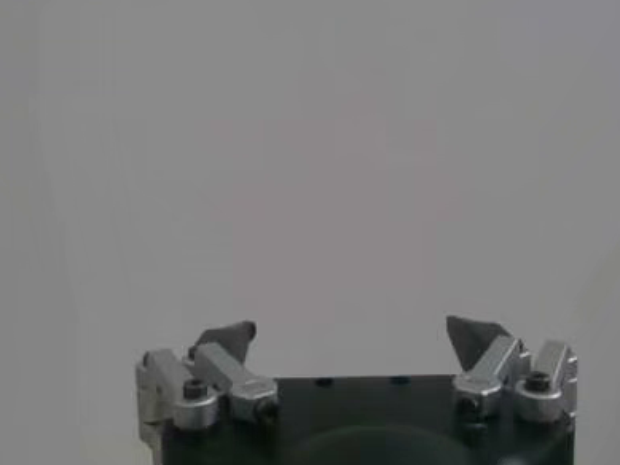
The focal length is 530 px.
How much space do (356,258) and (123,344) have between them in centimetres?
21.1

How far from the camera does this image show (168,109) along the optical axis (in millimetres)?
466

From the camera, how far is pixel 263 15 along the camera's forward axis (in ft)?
1.524

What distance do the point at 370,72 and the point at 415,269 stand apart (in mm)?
180

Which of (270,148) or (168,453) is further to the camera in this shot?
(270,148)

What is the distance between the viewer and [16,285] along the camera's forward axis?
1.532 ft

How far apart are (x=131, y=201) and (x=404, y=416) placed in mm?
375

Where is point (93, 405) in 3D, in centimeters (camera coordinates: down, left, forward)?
(14.6, 18.3, 45.7)

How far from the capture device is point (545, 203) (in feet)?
1.507

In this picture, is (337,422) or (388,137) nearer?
(337,422)

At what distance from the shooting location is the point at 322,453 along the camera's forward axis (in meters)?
0.127

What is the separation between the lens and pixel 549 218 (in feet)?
1.504

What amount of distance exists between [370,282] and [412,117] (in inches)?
5.96

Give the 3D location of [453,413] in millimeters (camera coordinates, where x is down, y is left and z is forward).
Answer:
(51, -41, 148)

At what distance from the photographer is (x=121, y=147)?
18.39 inches

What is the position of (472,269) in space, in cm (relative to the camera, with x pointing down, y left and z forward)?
(3.3, -14.3, 45.5)

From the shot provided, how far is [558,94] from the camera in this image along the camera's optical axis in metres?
0.464

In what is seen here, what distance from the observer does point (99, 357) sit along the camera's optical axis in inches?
18.05

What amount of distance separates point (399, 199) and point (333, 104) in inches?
4.04

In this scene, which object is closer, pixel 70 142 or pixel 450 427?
pixel 450 427

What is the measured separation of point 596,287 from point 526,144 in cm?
14.1
